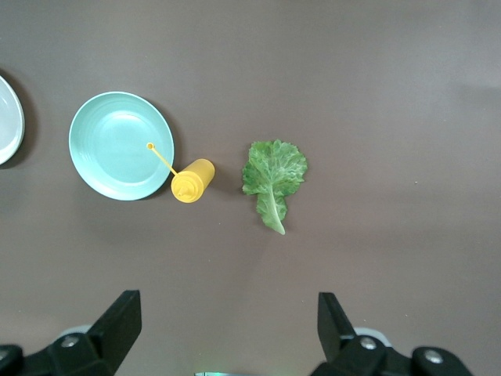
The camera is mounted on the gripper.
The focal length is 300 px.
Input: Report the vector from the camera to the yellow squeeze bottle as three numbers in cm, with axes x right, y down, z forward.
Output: [-8.5, -1.2, 43.0]
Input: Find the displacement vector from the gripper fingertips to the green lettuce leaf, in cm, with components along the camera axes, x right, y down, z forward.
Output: [4.8, -8.4, 38.8]
